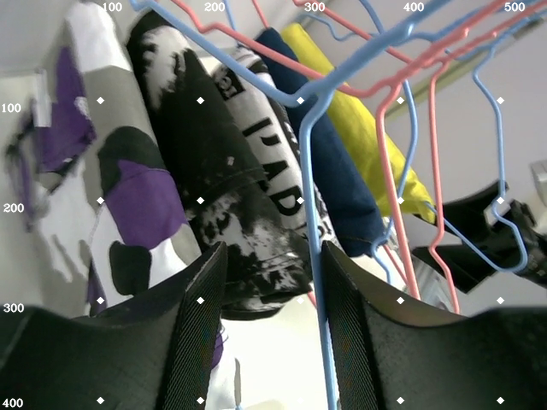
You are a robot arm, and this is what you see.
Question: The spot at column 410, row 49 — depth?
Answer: Depth: 0.715 meters.

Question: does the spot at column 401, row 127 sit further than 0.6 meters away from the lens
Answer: Yes.

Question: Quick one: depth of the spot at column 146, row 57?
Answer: 0.246 meters, roughly.

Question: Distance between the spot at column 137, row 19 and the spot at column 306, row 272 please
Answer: Around 0.234 meters.

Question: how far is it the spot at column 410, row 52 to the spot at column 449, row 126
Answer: I get 0.187 meters.

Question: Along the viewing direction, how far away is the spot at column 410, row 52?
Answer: Approximately 0.717 meters.

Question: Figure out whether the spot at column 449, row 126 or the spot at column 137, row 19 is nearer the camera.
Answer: The nearer one is the spot at column 137, row 19.

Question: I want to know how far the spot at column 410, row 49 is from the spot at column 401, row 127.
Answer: Roughly 0.175 meters in a straight line.

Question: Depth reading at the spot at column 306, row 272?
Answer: Depth: 0.234 meters.

